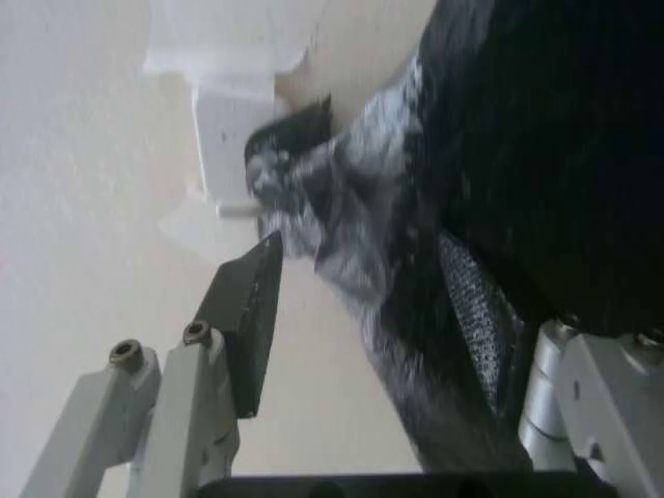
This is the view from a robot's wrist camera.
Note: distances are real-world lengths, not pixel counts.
Length of the straight line joining pixel column 154, row 130 and pixel column 216, row 110?
6.3 centimetres.
Please report the distance between the lens and pixel column 326, row 97.
16.3 centimetres.
In terms of distance to the camera, which is greater: pixel column 389, row 217 or pixel column 369, row 389?
Pixel column 369, row 389.
So how far away from us is pixel column 404, row 216 in this picture?
12.8 centimetres.
how far pixel column 389, row 217 from pixel column 326, row 97
6.2 centimetres.
Distance of pixel column 107, row 178 from the lens?
23.4 centimetres.
Could you work out the distance between pixel column 404, row 216 and pixel column 369, row 389?
13.3 centimetres.
Depth estimate for pixel column 154, row 130, please.
20.6 centimetres.
